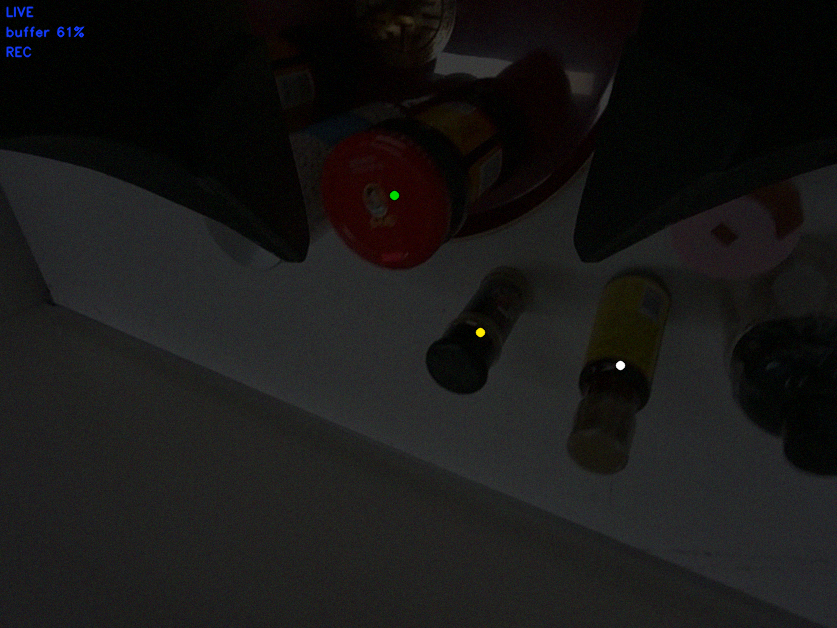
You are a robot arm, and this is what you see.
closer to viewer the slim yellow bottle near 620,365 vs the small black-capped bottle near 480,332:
The slim yellow bottle.
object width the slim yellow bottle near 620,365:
35 mm.
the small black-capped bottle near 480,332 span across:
35 mm.
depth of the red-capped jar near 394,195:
227 mm.
